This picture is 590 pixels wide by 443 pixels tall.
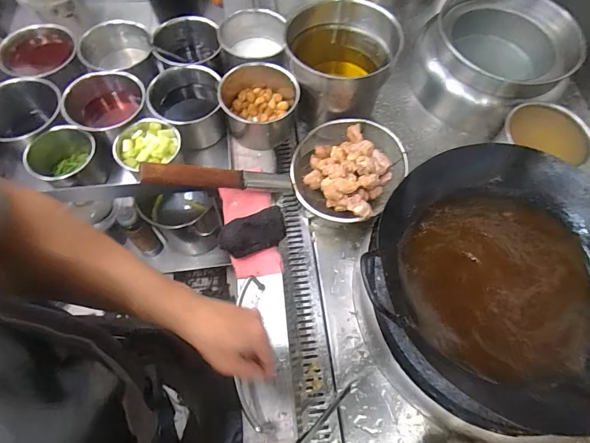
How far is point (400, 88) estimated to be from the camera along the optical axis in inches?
37.22

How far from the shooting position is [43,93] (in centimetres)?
73.8

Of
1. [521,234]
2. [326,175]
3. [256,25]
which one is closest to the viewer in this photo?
[521,234]

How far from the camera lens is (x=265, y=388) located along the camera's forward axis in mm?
566

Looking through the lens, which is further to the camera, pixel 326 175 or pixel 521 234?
pixel 326 175

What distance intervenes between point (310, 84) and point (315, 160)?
147 millimetres

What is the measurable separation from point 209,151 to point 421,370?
1.929ft

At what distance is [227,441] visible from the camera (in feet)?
3.76

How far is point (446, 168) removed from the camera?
59.6 centimetres

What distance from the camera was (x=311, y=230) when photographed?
2.563ft

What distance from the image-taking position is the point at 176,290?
1.309 ft

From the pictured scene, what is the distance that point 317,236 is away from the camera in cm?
77.7

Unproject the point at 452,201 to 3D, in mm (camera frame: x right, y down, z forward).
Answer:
(275, -35, 642)

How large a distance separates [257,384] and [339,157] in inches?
17.03

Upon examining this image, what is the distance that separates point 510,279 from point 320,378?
1.191ft

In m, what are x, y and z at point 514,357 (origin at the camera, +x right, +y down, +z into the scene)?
(0.322, 0.200, 0.541)

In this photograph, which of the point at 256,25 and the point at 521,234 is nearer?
the point at 521,234

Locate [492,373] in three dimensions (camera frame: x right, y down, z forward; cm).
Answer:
(28.4, 21.8, 53.1)

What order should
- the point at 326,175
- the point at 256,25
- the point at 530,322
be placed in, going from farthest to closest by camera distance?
the point at 256,25, the point at 326,175, the point at 530,322

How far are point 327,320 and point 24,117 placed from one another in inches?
29.04

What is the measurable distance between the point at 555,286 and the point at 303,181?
0.48 m

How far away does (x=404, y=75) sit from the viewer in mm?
950

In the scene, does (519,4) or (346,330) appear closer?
(346,330)
